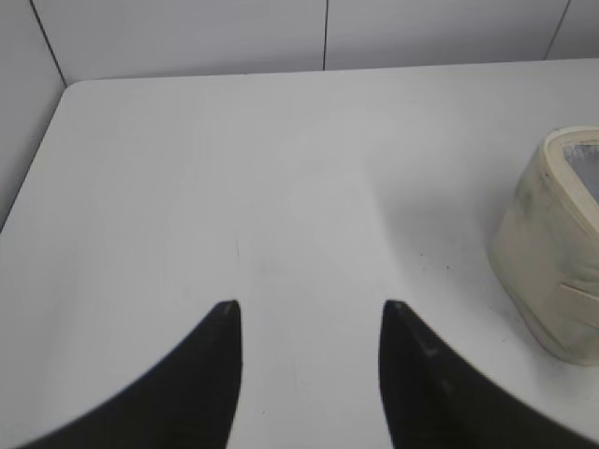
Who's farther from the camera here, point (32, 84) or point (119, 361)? point (32, 84)
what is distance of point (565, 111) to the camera 63.8 centimetres
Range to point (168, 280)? 45.0 centimetres
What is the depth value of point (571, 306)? 35.3 centimetres
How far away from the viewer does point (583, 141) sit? 37.6 centimetres
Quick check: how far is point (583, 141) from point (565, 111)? 30.6 centimetres
